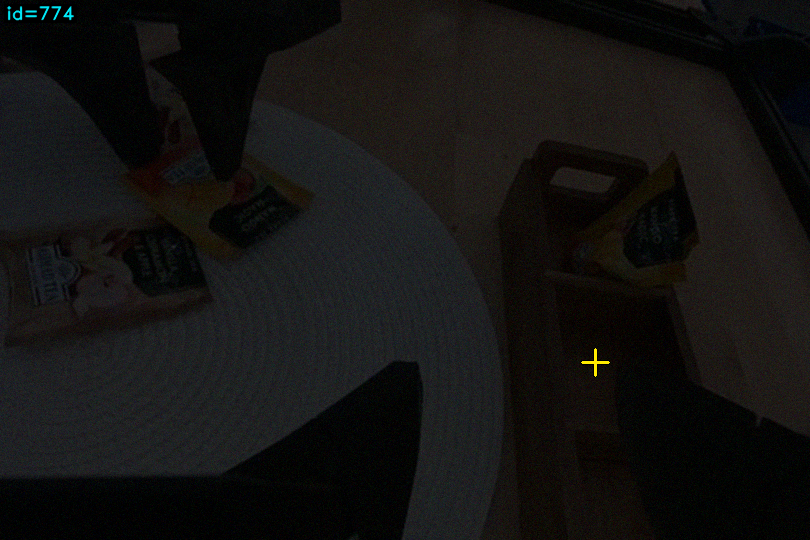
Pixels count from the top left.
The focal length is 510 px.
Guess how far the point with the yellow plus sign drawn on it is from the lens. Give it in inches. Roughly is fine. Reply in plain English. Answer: That's 11 in.
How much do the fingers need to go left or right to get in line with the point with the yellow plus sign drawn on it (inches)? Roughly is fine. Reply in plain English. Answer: Estimate: 2 in right.
